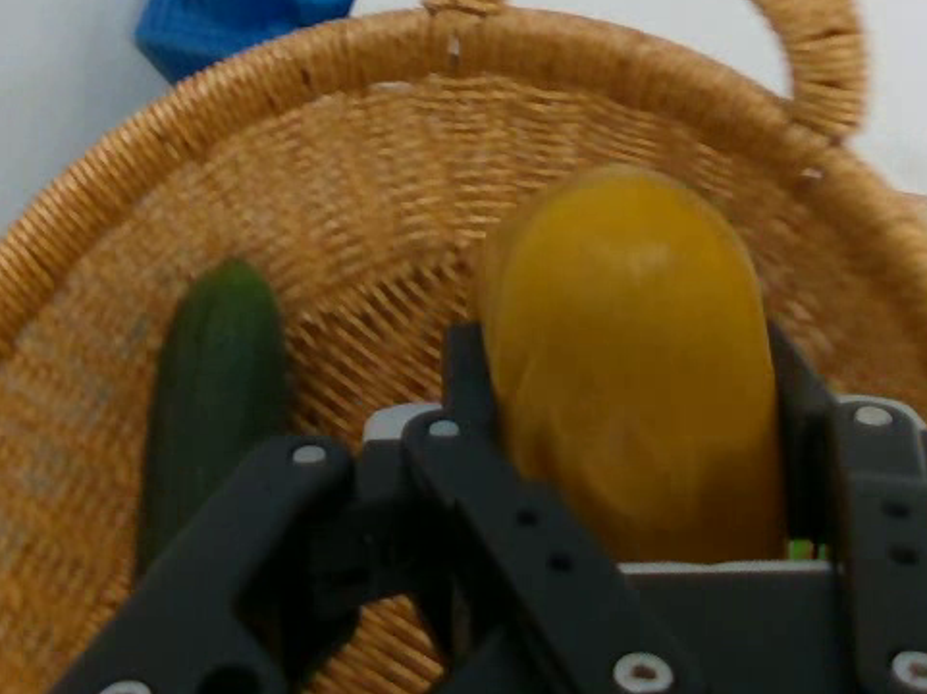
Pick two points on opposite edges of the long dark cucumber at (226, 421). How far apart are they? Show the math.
Physical size ~ 4.1 cm
Endpoints: (149, 412), (293, 429)
Size in pixels = sqrt((293 - 149)**2 + (429 - 412)**2) = 145 px
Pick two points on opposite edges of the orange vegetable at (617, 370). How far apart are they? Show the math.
Physical size ~ 3.8 cm
Endpoints: (494, 387), (769, 351)
Size in pixels = sqrt((769 - 494)**2 + (387 - 351)**2) = 277 px
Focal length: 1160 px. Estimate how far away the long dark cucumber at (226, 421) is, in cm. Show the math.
Depth = focal length * physical size / size in pixels = 1160 * 4.1 / 145 = 32.8 cm
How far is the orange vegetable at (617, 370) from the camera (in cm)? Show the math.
Depth = focal length * physical size / size in pixels = 1160 * 3.8 / 277 = 15.9 cm
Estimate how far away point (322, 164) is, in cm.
33.5
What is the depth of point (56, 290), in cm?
31.6
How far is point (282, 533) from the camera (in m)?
0.124
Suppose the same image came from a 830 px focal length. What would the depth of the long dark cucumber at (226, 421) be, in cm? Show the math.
Depth = focal length * physical size / size in pixels = 830 * 4.1 / 145 = 23.5 cm
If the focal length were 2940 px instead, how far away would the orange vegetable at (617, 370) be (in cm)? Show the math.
Depth = focal length * physical size / size in pixels = 2940 * 3.8 / 277 = 40.3 cm
